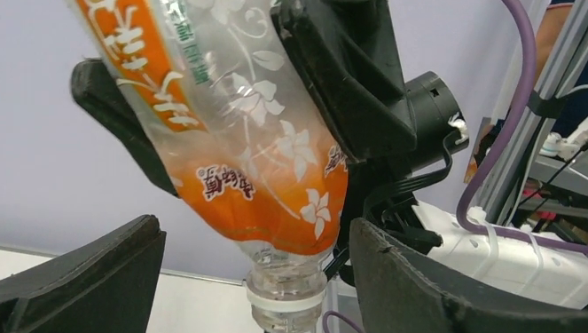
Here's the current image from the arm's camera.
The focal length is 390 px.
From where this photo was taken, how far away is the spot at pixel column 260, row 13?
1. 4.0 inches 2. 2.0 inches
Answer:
1.
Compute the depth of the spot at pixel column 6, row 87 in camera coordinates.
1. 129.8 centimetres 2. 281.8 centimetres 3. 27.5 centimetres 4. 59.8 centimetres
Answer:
4.
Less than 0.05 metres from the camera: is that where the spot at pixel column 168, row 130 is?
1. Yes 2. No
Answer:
2.
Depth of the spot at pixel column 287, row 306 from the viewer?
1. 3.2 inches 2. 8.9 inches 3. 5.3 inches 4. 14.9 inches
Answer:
3.
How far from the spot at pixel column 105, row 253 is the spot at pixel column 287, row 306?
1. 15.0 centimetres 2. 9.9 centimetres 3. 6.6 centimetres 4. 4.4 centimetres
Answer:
3.
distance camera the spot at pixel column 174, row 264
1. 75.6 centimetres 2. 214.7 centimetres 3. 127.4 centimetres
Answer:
1.
